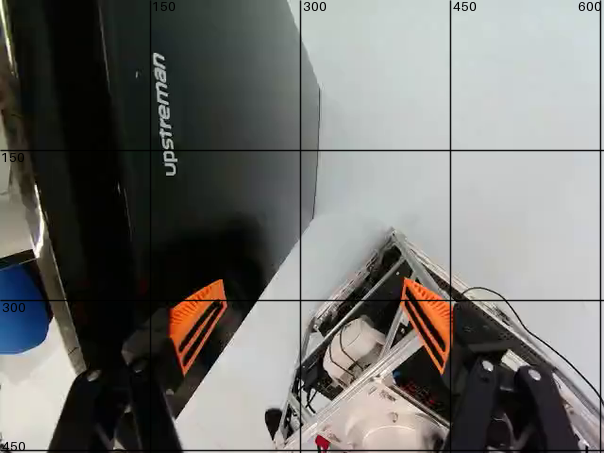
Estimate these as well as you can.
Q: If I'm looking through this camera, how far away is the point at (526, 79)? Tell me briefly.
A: It's 26.7in away.
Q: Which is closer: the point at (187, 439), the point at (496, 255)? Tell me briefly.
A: The nearer one is the point at (496, 255).
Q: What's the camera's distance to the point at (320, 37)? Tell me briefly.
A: The camera is 28.9in from the point at (320, 37).
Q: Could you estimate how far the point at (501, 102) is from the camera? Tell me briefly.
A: Looks like 27.8in.
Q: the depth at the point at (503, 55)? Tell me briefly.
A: The camera is 26.4in from the point at (503, 55).
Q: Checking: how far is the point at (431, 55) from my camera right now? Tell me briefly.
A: Looks like 27.6in.
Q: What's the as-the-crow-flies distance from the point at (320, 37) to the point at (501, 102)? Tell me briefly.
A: The distance is about 24.5in.
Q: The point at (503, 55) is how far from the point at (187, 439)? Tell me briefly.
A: ~93.4in
